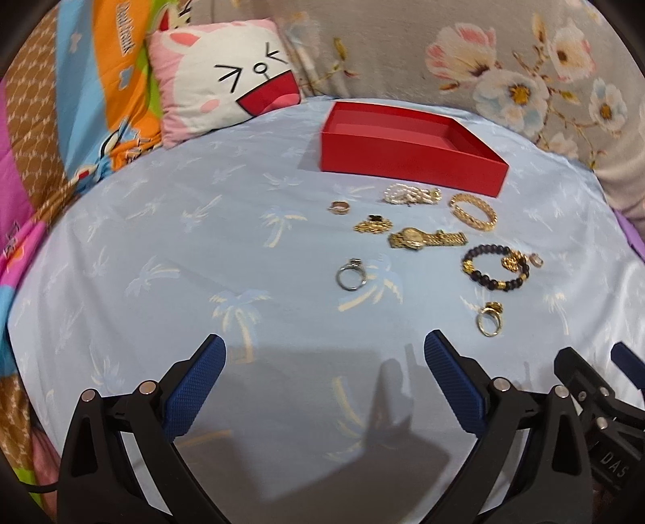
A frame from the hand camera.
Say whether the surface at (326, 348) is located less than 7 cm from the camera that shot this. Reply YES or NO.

NO

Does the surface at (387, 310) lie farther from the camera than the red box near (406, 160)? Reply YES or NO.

NO

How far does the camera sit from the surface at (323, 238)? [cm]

19.8

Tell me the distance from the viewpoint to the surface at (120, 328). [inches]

5.2

